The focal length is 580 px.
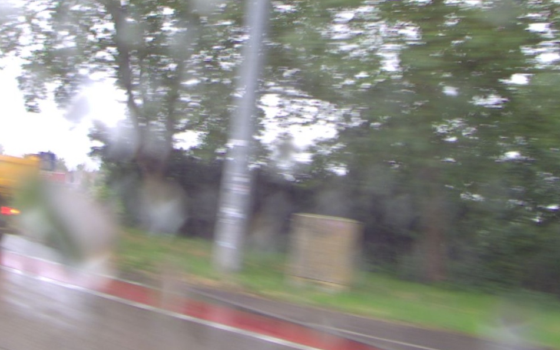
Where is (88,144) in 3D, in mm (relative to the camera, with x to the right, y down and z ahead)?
(-8438, -1303, 24941)

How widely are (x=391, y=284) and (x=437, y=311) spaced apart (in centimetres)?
293

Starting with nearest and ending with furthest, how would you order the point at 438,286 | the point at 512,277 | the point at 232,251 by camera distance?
the point at 232,251
the point at 438,286
the point at 512,277

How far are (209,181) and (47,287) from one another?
13.0m

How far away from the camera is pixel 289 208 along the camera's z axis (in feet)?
69.0

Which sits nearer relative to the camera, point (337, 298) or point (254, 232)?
point (337, 298)

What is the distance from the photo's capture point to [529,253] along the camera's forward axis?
17272mm

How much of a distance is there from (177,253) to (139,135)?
7.77 meters

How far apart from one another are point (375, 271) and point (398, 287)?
2771 mm

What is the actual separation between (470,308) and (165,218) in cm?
1699

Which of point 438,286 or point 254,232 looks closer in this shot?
point 438,286

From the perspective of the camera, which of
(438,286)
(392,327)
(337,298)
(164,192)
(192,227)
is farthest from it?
(192,227)

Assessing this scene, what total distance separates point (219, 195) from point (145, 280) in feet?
31.0

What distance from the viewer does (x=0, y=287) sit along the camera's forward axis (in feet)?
26.1

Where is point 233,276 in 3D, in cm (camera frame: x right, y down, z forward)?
(-98, 202, 1196)

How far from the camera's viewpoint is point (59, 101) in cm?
2044

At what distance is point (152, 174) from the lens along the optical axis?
22.0m

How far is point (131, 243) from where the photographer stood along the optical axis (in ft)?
49.5

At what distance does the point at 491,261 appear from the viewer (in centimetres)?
1899

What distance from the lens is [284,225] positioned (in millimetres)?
20901

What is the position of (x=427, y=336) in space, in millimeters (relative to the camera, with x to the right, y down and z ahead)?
(2226, 2370, 9040)

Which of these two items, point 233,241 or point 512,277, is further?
point 512,277

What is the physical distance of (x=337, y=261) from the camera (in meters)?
11.5
